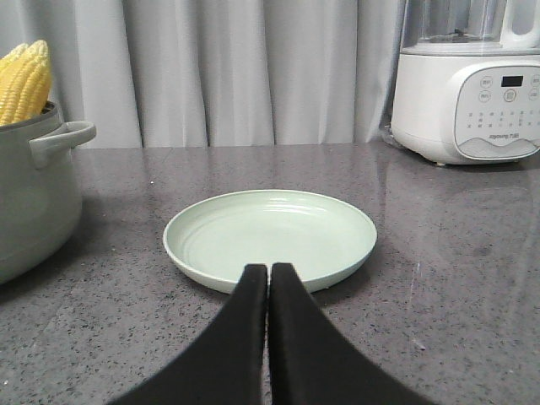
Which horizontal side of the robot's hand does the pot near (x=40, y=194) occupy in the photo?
Left

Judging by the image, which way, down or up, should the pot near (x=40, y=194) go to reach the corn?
Up

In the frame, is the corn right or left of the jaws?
Left

